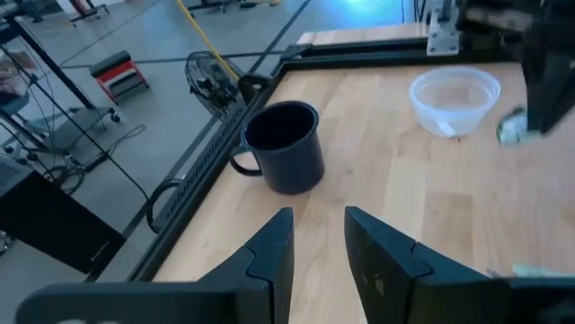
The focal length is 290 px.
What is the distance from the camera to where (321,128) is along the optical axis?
481mm

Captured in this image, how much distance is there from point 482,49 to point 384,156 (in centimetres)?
27.9

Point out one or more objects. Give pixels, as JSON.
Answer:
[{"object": "dark mug", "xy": [283, 145]}]

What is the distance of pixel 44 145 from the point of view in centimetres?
246.3

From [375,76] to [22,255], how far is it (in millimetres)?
2338

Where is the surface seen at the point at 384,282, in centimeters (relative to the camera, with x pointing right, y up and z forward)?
(2.3, -2.9, 7.1)

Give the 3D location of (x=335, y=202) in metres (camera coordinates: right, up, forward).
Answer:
(0.058, -0.048, 0.372)

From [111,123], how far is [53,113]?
1.724 feet

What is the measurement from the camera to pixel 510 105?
0.407 metres

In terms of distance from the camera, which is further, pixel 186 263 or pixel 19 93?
pixel 19 93

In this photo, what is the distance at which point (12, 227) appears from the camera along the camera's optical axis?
113.3 centimetres

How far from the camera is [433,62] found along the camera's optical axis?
0.513 meters

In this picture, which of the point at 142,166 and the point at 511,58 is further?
the point at 142,166

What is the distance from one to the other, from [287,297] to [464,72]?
450 millimetres

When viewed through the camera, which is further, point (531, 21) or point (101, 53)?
point (101, 53)

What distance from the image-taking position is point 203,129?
2268 millimetres

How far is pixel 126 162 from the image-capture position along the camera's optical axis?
223.1cm

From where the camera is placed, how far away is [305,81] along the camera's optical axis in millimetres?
590
